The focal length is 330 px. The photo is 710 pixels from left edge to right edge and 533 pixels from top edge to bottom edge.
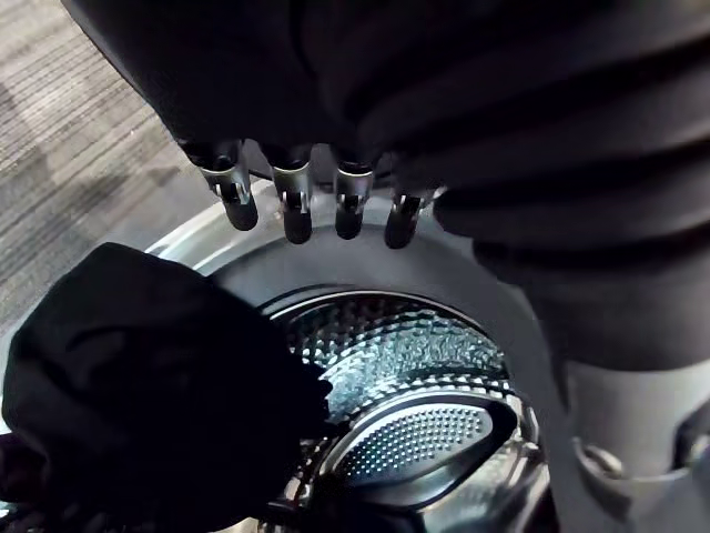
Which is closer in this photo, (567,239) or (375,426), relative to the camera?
(567,239)

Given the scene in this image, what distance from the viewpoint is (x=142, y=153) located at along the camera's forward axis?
48.8 cm

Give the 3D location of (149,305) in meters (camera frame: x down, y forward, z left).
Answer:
(0.019, 0.239, 0.150)

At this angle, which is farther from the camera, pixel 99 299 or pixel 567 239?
pixel 99 299

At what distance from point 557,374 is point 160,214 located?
571mm

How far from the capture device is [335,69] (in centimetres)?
6.5

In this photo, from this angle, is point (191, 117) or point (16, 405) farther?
point (16, 405)

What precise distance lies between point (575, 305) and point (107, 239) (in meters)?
0.57

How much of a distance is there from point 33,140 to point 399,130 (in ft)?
1.79

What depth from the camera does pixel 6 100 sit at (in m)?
0.38

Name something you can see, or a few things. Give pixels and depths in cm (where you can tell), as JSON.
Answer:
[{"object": "steel drum", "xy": [388, 344]}, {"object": "washing machine", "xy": [199, 234], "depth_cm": 24.6}, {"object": "black garment", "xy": [145, 389], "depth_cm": 24.3}]

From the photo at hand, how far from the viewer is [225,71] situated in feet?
0.24

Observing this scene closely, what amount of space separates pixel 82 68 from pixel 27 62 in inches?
2.20

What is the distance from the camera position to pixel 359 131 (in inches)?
2.97

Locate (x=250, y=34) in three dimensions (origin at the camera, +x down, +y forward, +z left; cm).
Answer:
(-4.7, 6.5, 2.2)

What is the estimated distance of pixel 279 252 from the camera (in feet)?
0.85

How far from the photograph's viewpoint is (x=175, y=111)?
0.288 ft

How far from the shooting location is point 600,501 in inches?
4.29
